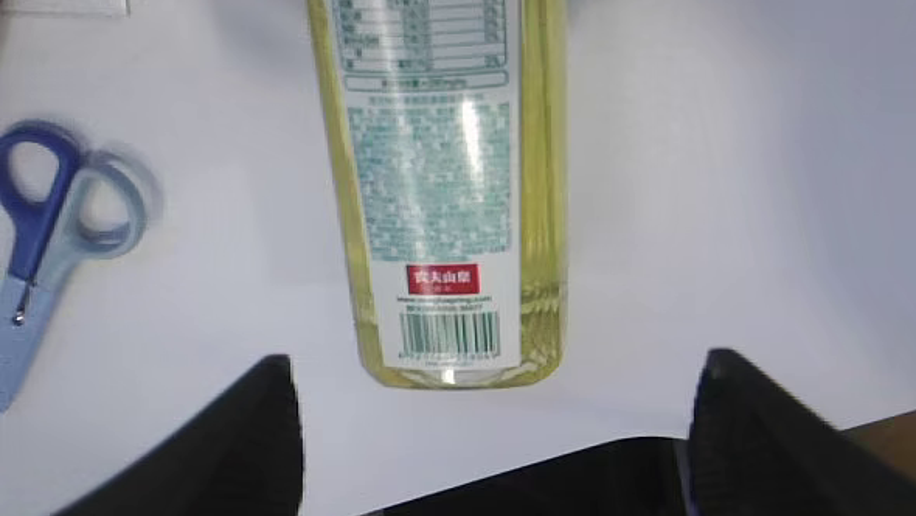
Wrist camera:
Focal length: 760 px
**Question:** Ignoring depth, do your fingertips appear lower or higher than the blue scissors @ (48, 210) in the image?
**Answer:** lower

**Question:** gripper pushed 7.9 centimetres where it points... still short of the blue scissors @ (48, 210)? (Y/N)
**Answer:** Y

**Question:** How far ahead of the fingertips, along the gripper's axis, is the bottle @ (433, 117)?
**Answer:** 6.9 centimetres

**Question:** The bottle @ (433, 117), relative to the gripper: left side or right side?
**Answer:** left

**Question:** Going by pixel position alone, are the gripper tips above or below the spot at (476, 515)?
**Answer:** above

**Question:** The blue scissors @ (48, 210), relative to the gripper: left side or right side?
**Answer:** left

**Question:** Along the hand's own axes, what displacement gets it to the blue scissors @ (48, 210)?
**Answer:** left 14.6 centimetres, then down 3.2 centimetres, then forward 13.8 centimetres

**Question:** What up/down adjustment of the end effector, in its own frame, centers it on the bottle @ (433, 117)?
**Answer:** up 2.1 centimetres

